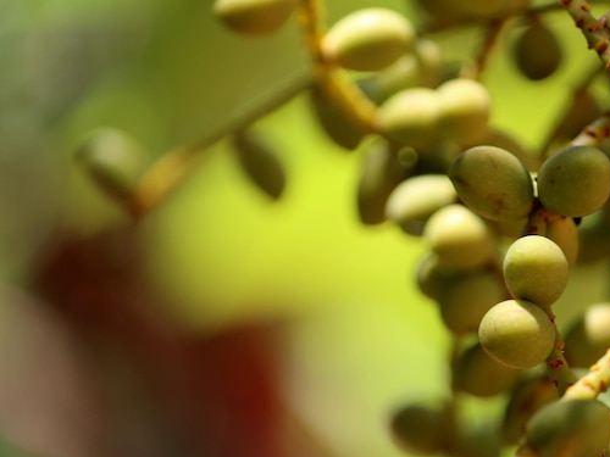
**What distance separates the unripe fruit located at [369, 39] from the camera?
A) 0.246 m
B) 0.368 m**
B)

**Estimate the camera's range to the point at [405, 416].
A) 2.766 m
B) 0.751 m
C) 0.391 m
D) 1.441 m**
C)

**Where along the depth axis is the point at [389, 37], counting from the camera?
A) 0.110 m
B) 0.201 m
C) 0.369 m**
C)

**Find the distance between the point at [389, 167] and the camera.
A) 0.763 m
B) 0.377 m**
B)

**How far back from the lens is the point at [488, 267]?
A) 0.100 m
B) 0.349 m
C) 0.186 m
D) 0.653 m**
B)

